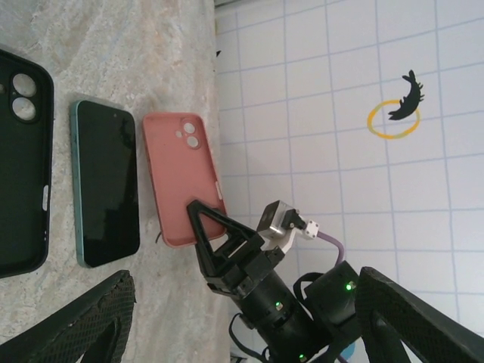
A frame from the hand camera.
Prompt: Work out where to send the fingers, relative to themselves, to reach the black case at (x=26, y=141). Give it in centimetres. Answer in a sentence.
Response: I'd say 16 centimeters to the left, 0 centimeters up and 13 centimeters forward.

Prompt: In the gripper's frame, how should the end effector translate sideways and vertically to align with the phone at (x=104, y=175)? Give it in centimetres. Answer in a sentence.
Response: To center the phone at (x=104, y=175) on the tool axis, the gripper moves 13 centimeters to the left and 5 centimeters down.

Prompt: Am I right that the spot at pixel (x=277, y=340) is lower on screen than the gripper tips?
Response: Yes.

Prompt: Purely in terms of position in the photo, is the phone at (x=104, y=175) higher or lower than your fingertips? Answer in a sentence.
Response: In the photo, the phone at (x=104, y=175) appears higher than the fingertips.

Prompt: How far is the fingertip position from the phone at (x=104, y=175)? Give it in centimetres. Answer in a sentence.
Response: The gap is 22 centimeters.

